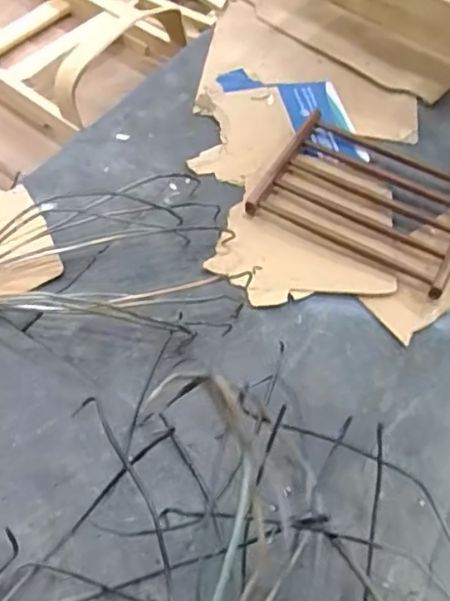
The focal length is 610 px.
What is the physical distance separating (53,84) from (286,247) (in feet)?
3.926

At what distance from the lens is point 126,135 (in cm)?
116.0

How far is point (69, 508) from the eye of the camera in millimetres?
788

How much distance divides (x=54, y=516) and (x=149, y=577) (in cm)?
14.6

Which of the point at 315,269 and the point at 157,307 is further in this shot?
the point at 315,269

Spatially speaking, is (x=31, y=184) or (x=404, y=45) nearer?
(x=31, y=184)

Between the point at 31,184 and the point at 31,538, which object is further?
the point at 31,184

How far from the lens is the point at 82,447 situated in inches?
32.38

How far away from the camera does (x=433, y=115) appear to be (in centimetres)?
123.1

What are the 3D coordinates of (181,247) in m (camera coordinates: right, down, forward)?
(-0.073, -0.089, 1.010)

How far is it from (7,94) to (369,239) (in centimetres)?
137.6

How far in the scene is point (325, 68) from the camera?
50.69 inches

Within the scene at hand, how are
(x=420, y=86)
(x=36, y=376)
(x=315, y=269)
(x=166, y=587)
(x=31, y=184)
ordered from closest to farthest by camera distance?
(x=166, y=587) → (x=36, y=376) → (x=315, y=269) → (x=31, y=184) → (x=420, y=86)

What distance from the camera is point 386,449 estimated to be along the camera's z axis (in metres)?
0.859

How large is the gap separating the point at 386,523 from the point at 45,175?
81.1 centimetres

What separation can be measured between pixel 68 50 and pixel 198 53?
0.729 m

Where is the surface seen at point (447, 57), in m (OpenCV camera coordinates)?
(0.482, -0.524, 1.305)

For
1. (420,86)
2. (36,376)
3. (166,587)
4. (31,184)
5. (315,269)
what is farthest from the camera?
(420,86)

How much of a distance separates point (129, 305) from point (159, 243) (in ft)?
0.511

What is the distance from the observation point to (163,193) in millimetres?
1065

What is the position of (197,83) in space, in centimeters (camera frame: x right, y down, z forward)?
(-5.7, -44.4, 122.9)

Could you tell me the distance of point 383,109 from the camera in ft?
3.988

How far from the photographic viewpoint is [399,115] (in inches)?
47.69
